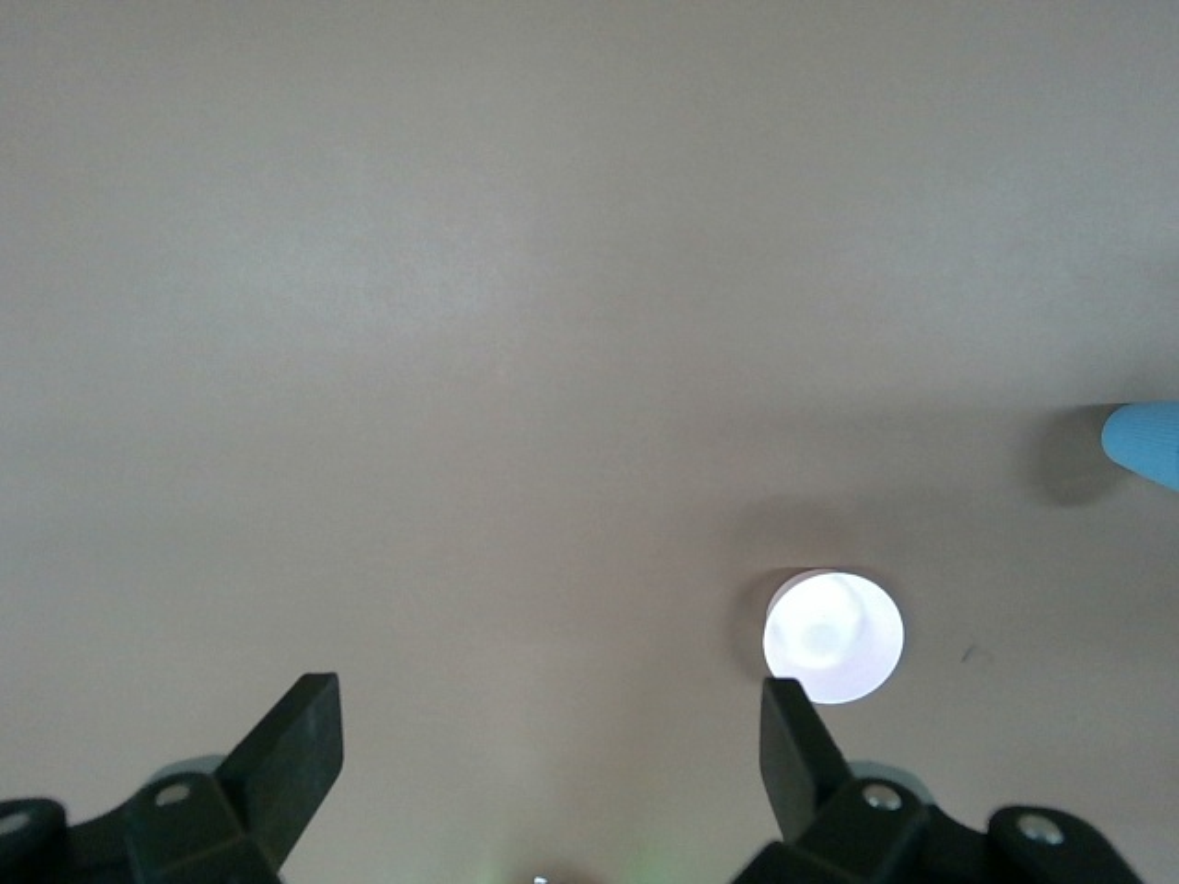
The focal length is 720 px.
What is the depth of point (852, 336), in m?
0.606
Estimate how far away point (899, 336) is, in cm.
60.5
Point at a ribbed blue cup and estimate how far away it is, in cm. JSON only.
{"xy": [1139, 437], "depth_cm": 56.2}
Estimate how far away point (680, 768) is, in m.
0.674
